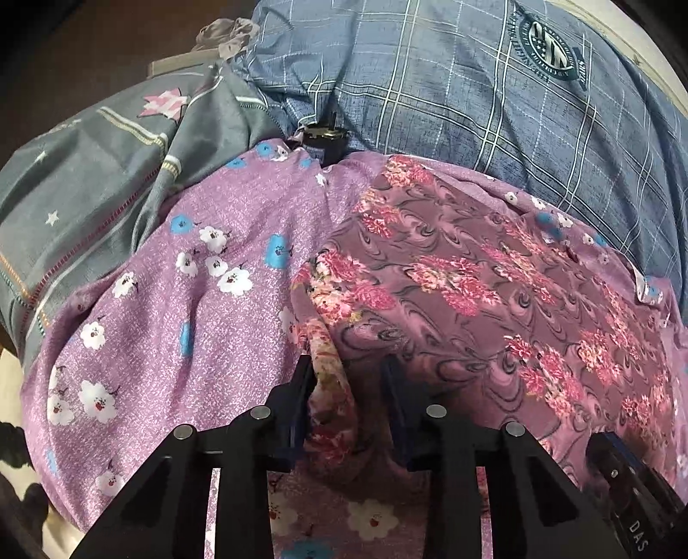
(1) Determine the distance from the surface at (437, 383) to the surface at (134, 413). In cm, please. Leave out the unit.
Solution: 17.1
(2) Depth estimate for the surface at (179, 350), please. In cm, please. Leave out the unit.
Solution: 13.0
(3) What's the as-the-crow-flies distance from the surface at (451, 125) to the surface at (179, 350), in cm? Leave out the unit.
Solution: 31.4
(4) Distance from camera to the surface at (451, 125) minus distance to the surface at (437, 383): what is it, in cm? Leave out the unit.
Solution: 9.9
